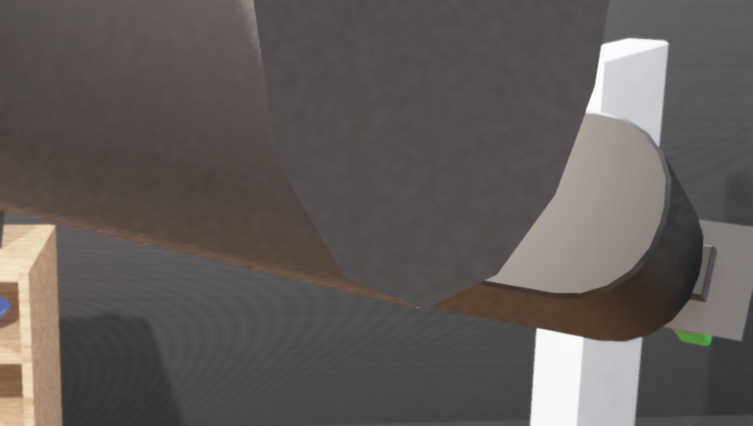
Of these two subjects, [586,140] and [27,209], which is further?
[586,140]

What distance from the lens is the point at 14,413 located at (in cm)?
203.0

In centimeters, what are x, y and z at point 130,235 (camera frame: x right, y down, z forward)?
(-4.1, 0.4, 19.0)

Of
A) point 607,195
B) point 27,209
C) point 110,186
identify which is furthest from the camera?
point 607,195

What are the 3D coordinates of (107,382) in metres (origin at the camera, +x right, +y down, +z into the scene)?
(-0.701, 0.440, 2.991)

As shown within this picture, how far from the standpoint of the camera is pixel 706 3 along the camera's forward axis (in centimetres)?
296.3

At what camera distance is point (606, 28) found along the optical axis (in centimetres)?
294.5

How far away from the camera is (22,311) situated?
1900 millimetres

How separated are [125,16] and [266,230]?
0.033m

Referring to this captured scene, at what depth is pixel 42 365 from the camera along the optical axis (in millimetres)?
2033

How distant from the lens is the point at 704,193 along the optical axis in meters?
3.084

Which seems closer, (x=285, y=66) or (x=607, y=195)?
(x=285, y=66)

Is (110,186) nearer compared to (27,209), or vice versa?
(110,186)

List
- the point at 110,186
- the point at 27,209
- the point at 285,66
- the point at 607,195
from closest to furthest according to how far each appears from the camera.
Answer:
the point at 285,66
the point at 110,186
the point at 27,209
the point at 607,195

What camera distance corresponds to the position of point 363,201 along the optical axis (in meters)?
0.153

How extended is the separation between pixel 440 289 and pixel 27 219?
111.52 inches

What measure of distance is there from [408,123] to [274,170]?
28 mm

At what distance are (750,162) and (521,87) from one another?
120.43 inches

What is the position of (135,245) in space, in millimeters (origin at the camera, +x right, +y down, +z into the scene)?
(-611, 82, 2917)

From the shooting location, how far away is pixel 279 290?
9.823 ft

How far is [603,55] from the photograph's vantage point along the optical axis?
172.3 cm

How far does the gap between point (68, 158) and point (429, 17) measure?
0.055m
